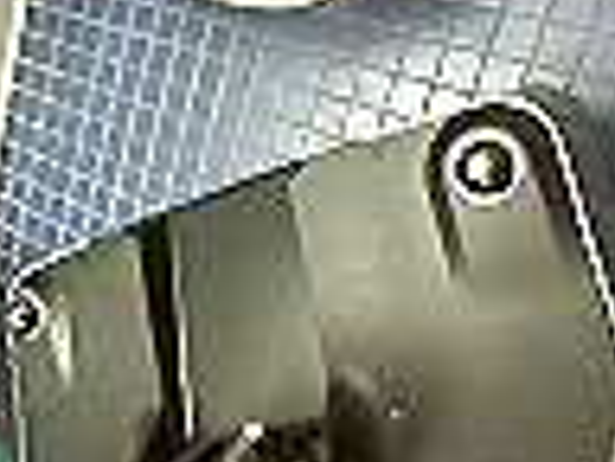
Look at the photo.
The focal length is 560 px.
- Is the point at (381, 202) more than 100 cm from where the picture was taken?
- No.
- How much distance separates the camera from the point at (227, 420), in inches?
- 22.0 in.
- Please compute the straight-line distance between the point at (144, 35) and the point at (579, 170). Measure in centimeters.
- 74.9 cm.
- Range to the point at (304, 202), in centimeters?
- 49.9 cm.
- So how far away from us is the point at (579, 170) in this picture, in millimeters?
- 398 mm.
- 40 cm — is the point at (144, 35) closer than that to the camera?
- No.
